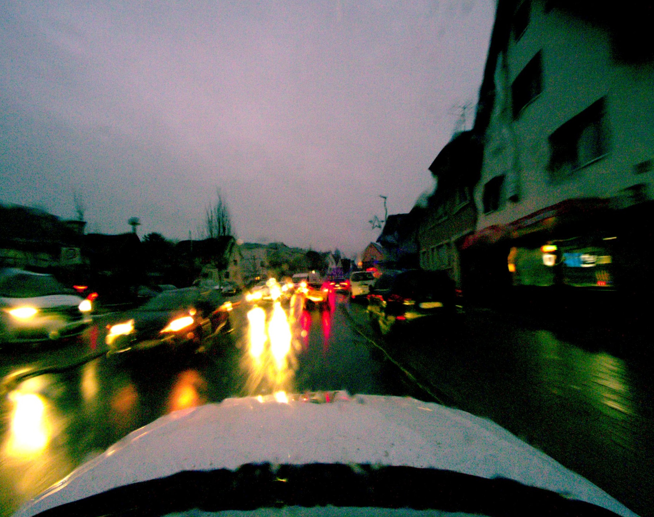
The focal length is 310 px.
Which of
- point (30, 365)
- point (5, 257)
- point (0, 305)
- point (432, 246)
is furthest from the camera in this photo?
point (5, 257)

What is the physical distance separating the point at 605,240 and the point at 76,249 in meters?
21.3

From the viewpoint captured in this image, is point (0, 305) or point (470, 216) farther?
point (470, 216)

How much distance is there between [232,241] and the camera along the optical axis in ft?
73.1

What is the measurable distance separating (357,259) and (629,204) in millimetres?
29203

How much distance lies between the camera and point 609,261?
741 centimetres

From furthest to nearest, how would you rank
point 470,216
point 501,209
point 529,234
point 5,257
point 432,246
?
1. point 5,257
2. point 432,246
3. point 470,216
4. point 501,209
5. point 529,234

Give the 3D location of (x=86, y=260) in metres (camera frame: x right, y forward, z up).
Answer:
(-12.91, 15.77, -0.10)

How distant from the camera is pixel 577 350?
221 inches

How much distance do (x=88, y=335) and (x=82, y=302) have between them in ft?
3.43

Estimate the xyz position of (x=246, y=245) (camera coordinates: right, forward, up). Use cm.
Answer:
(-1849, 6925, 272)

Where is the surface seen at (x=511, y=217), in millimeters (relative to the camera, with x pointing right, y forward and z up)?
(6537, 11364, 1416)

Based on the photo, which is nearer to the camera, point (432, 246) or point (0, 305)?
point (0, 305)

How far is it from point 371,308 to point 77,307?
8704mm

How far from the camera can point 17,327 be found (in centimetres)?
668

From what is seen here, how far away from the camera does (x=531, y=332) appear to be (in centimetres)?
734

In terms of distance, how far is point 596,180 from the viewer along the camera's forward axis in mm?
7634

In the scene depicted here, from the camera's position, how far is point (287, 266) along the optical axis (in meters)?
79.2

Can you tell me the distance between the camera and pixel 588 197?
783cm

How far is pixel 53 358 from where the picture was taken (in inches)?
258

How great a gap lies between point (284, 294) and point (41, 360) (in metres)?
14.1

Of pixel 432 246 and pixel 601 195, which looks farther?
pixel 432 246

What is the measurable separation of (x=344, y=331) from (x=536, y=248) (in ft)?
22.0
